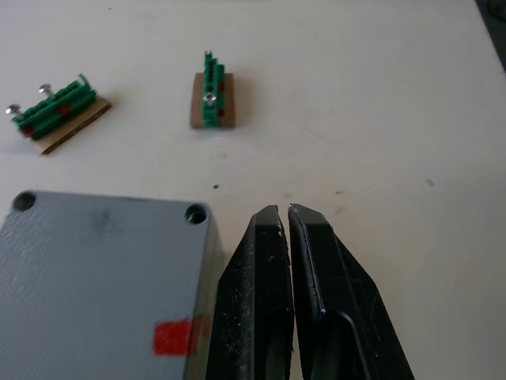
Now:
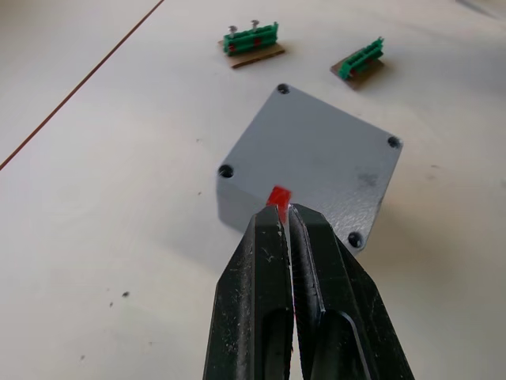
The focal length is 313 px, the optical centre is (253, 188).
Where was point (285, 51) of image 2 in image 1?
[111, 105]
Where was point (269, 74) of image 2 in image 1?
[98, 144]
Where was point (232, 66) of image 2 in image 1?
[44, 152]
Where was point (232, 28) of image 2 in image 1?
[12, 107]
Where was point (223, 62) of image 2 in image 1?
[31, 151]
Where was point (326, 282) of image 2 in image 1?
on the gripper
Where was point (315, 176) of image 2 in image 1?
[102, 361]
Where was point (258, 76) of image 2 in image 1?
[80, 153]
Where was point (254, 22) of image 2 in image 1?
[45, 87]
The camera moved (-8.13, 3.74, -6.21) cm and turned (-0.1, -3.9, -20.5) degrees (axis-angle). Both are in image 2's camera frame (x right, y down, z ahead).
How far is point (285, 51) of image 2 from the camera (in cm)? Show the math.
Same point in image 1: (111, 105)
Lens distortion: small
Corrected for the turn = (111, 105) rotated by (0.1, 3.9, 20.5) degrees = (172, 67)
Disparity in x = 172 − 285 = -113 px
Pixels from centre = 172 − 253 = -81 px
Depth = (focal length × move right − pixels from centre × move ahead) / disparity = (313 × (-8.13) − (-81) × (-6.21)) / (-113) = (-2544.69 − 503.01) / (-113) = -3047.7 / (-113) = 27.0 cm
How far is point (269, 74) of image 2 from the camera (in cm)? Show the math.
Same point in image 1: (98, 144)
Lens distortion: small
Corrected for the turn = (98, 144) rotated by (0.1, 3.9, 20.5) degrees = (148, 98)
Disparity in x = 148 − 269 = -121 px
Pixels from centre = 148 − 253 = -105 px
Depth = (focal length × move right − pixels from centre × move ahead) / disparity = (313 × (-8.13) − (-105) × (-6.21)) / (-121) = (-2544.69 − 652.05) / (-121) = -3196.74 / (-121) = 26.4 cm
